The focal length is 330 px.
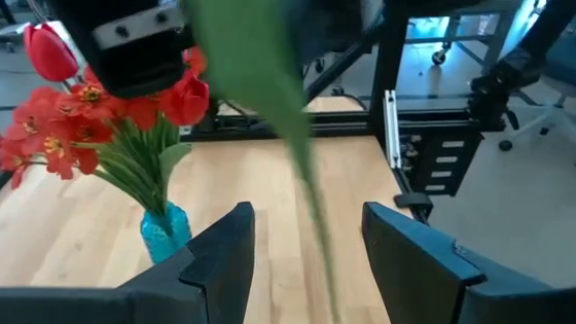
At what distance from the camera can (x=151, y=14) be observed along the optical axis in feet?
0.489

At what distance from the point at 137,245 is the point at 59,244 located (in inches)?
4.79

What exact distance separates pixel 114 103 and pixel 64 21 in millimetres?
72

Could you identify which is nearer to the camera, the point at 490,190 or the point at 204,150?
the point at 204,150

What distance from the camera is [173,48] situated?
0.164 metres

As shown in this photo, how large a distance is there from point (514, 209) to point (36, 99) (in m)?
2.185

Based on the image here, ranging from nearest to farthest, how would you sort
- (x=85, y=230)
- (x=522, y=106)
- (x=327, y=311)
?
(x=327, y=311) < (x=85, y=230) < (x=522, y=106)

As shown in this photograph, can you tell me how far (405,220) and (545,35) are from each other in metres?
0.760

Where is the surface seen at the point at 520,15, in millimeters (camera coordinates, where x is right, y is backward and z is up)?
(1861, -2704, 1168)

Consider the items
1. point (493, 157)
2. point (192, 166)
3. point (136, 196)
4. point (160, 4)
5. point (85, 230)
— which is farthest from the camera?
point (493, 157)

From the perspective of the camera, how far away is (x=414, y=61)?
3.221 metres

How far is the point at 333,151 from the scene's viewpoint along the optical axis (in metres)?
0.702

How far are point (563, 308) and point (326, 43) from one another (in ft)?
0.323

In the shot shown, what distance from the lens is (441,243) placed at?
7.6 cm

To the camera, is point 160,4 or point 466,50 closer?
point 160,4

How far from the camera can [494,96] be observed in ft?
2.348

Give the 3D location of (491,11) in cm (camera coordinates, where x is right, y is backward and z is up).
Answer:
(160.6, -267.0, 118.9)

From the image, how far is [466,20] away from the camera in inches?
114.08

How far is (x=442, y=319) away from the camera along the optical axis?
65 millimetres

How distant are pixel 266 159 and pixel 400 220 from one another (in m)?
0.580

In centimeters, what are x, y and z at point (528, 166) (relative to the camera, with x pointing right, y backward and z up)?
(153.1, -215.7, -2.6)

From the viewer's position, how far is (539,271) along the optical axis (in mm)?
1556

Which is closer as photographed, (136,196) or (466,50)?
(136,196)
